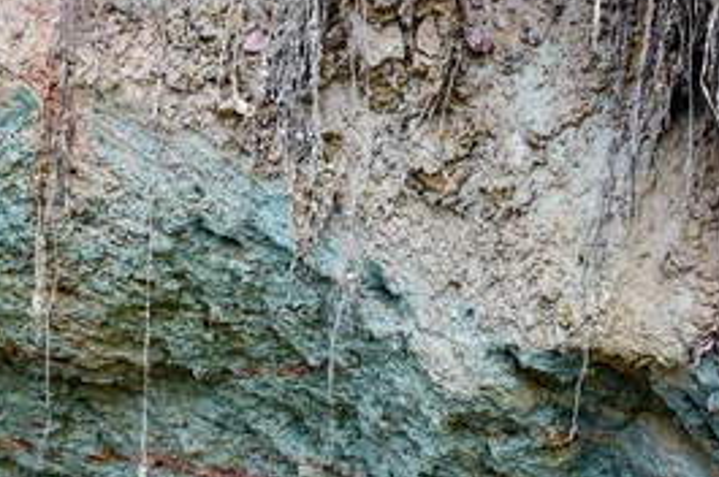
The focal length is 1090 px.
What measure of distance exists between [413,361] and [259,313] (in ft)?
1.33

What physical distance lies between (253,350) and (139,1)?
0.90 metres

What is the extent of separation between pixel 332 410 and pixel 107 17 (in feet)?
3.64

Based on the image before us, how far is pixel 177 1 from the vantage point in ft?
8.27

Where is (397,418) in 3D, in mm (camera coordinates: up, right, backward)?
(-443, 92, -2672)

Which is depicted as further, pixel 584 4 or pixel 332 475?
pixel 332 475

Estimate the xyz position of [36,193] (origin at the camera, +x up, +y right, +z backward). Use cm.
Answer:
(11, -77, -256)

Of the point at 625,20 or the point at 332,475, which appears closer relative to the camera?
the point at 625,20

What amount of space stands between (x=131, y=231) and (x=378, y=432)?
31.2 inches

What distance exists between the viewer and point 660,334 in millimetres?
2388

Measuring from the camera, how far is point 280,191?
8.34ft

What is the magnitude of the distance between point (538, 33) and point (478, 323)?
643mm

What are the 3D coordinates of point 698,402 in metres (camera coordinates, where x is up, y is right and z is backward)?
(-0.35, 0.72, -2.40)

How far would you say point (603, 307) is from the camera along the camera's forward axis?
95.3 inches

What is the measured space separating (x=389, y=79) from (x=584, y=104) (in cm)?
42

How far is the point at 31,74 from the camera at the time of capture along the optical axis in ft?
8.20

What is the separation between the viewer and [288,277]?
8.53 feet

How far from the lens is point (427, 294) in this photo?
253 centimetres

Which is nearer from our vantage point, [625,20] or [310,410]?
[625,20]

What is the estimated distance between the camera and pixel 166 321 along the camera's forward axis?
8.97 ft

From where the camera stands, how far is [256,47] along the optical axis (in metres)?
2.51
